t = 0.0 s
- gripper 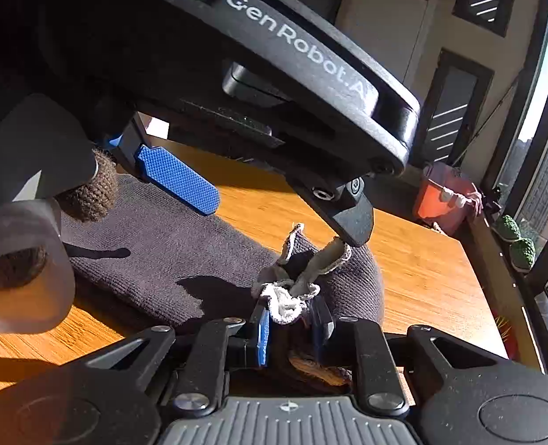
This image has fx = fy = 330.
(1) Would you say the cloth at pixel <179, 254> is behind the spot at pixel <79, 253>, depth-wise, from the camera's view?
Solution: Yes.
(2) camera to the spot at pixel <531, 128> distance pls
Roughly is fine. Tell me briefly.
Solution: Looks like 174 cm.
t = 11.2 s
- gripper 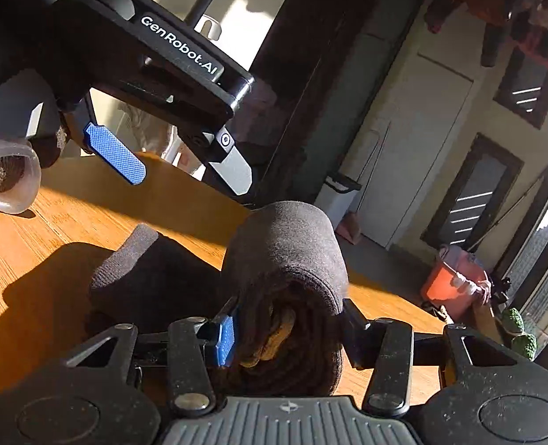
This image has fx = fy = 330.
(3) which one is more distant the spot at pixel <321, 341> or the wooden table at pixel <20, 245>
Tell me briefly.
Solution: The wooden table at pixel <20, 245>, I'd say.
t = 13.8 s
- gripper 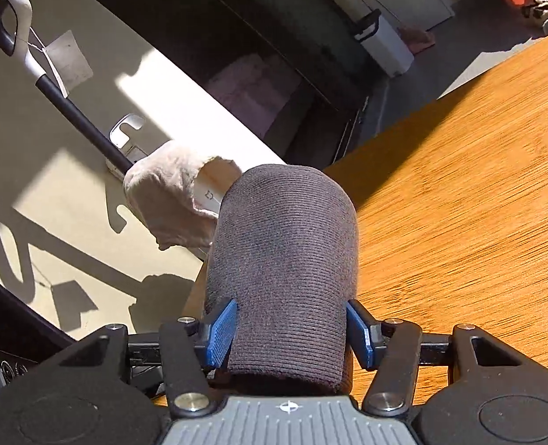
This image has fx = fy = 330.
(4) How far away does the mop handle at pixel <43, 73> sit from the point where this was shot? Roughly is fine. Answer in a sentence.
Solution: It's about 44 cm away.
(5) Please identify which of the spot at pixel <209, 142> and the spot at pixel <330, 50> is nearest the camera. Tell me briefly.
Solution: The spot at pixel <209, 142>, by the look of it.
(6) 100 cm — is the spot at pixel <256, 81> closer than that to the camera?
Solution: No.
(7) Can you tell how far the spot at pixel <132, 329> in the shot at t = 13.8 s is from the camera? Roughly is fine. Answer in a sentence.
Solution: That's 63 cm.
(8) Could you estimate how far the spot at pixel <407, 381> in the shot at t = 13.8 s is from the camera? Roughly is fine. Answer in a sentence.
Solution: The camera is 6 cm from the spot at pixel <407, 381> in the shot at t = 13.8 s.
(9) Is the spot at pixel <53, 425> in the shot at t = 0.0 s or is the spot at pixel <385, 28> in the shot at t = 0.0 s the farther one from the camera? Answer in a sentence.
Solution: The farther one is the spot at pixel <385, 28> in the shot at t = 0.0 s.
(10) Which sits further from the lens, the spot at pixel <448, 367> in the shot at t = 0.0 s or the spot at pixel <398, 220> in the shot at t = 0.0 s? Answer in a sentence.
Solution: The more distant is the spot at pixel <398, 220> in the shot at t = 0.0 s.
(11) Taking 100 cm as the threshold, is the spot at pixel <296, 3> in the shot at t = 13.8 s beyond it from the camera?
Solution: Yes.
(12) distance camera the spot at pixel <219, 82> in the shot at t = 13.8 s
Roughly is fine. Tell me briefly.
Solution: Approximately 180 cm.
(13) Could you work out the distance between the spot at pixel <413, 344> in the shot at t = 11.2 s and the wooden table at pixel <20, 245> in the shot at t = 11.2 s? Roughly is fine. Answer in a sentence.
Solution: My estimate is 25 cm.
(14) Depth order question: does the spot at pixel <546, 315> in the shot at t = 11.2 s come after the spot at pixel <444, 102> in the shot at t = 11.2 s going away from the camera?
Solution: No.
